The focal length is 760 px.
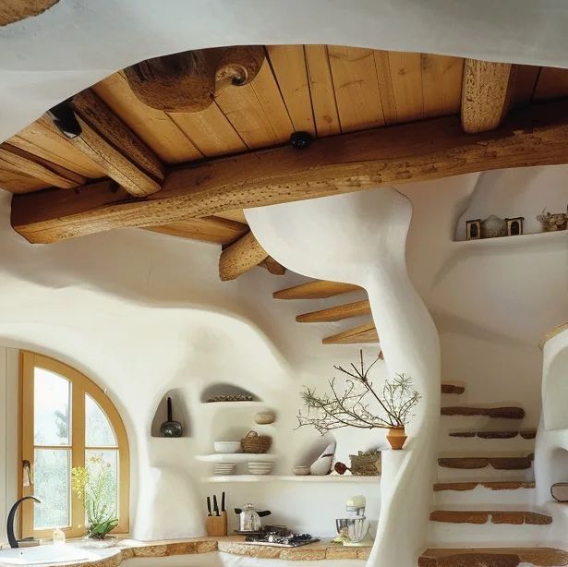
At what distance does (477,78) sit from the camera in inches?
101

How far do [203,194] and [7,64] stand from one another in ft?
6.50

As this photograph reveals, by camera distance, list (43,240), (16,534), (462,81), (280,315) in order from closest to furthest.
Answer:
(462,81)
(43,240)
(16,534)
(280,315)

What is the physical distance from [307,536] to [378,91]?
12.4 ft

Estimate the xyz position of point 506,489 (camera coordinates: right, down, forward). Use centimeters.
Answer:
(136, 126, 464)

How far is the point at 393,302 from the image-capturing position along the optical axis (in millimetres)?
4723

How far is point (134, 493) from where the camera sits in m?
5.96

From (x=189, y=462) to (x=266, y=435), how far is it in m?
0.66

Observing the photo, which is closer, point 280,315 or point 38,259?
point 38,259

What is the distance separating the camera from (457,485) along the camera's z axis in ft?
15.5

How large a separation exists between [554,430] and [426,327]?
0.97 meters

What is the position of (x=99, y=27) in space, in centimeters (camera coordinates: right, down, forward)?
(-35, -48, 143)

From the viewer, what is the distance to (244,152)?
347 cm

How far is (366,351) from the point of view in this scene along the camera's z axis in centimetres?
599

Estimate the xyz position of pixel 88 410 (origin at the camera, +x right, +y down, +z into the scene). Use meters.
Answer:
(-1.50, 0.98, 5.84)

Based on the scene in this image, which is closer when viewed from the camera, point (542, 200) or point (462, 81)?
point (462, 81)

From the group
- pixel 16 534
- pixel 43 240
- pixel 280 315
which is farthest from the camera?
pixel 280 315

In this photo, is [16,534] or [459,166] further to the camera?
[16,534]

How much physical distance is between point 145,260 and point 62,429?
1.50 metres

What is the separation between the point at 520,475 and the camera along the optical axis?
15.9 feet

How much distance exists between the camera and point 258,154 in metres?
3.44

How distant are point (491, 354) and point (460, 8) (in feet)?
15.8

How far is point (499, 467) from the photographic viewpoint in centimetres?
484
